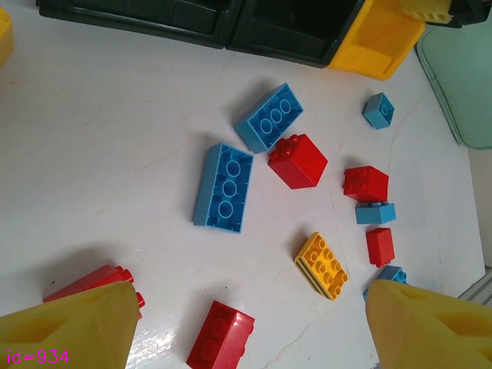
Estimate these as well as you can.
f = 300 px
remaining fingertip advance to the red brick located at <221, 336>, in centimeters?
7.3 centimetres.
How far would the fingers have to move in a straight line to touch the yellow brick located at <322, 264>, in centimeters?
20.4 centimetres.
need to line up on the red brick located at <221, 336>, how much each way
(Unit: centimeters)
1.9 centimetres left, 11.3 centimetres down.
